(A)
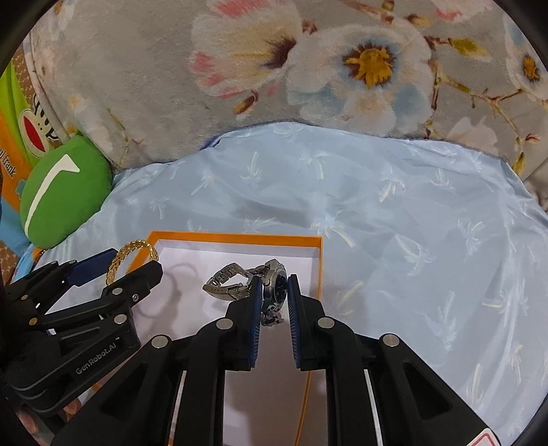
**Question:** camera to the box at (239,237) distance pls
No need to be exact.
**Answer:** 21 centimetres

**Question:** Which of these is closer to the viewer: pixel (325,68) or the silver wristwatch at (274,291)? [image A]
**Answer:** the silver wristwatch at (274,291)

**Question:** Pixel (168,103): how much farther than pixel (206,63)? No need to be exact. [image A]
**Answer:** 6 centimetres

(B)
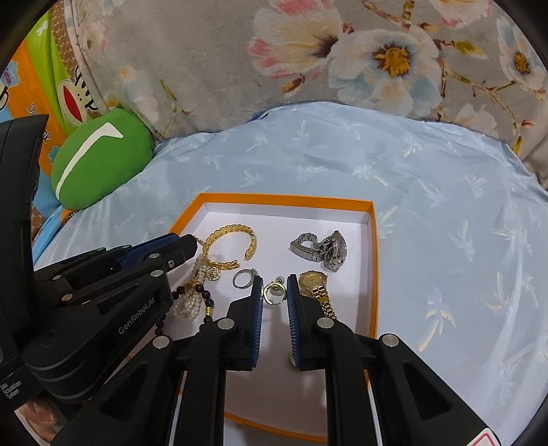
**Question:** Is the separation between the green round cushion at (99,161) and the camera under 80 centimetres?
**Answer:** yes

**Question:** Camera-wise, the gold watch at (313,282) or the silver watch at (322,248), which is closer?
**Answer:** the gold watch

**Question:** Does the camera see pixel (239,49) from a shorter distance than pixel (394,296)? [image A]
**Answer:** no

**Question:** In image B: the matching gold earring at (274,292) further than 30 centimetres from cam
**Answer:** no

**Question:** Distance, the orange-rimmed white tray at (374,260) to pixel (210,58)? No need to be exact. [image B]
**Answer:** 45 centimetres

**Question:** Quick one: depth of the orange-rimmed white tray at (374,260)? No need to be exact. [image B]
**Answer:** 16 centimetres

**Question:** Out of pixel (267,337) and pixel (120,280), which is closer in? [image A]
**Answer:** pixel (120,280)

